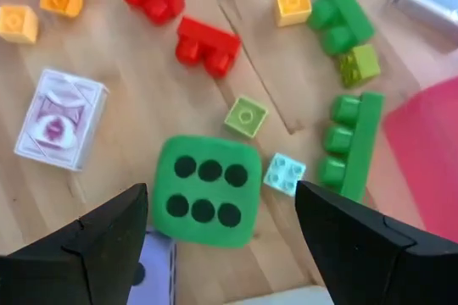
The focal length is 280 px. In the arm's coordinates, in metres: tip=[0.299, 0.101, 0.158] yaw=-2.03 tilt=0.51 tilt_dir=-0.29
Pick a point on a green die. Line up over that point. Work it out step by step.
Green die: pixel (207, 191)
Spot straight below the gripper: (228, 193)
Offset right in the picture ≈ -0.016 m
Offset up in the picture ≈ 0.002 m
Picture right, in the arm's axes = (cos(yaw), sin(yaw)) = (cos(-2.03), sin(-2.03)) = (-0.443, -0.896)
Picture up, in the arm's axes = (-sin(yaw), cos(yaw)) = (0.896, -0.443)
Move = offset right × picture right + offset up × picture up = -0.016 × (-0.443, -0.896) + 0.002 × (0.896, -0.443) = (0.009, 0.013) m
Target = tip + move = (0.299, 0.101) + (0.009, 0.013) = (0.308, 0.114) m
Distance to move = √(0.009² + 0.013²) = 0.016 m
Lined up before the move (within 0.02 m)? 0.016 < 0.02, so yes
